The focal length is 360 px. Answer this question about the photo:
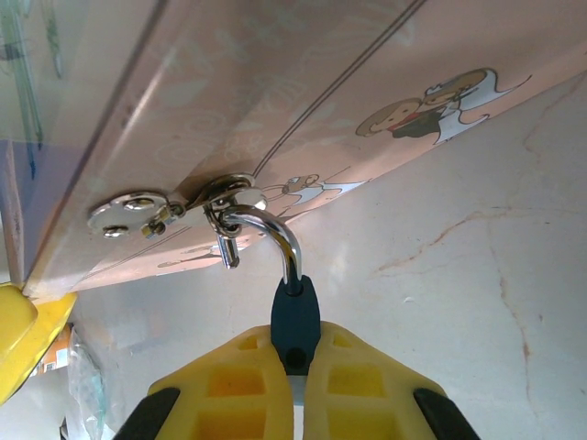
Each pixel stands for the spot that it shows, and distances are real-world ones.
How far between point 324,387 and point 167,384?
0.095 ft

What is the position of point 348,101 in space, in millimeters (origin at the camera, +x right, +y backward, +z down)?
(10, -60, -20)

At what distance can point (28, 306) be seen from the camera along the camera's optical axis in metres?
0.12

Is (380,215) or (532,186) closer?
(532,186)

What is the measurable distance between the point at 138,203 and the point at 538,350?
0.10 meters

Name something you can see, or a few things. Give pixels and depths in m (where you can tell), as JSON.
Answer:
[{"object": "small metal ring", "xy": [214, 220]}, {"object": "padlock", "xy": [295, 317], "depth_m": 0.086}]

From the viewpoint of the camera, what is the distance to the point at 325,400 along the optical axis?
0.06 m

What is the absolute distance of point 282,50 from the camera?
0.143ft

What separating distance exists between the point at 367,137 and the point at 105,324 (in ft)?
1.18

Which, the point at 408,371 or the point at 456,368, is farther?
the point at 456,368

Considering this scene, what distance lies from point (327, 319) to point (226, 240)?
0.212 ft

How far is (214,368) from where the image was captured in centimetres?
7.0

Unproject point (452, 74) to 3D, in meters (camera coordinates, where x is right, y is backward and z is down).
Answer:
(0.028, -0.063, -0.026)

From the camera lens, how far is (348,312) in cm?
12.9

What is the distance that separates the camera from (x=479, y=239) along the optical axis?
95 mm

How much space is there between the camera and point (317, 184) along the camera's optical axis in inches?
4.10

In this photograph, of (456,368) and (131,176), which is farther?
(456,368)

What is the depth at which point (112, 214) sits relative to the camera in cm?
7.4
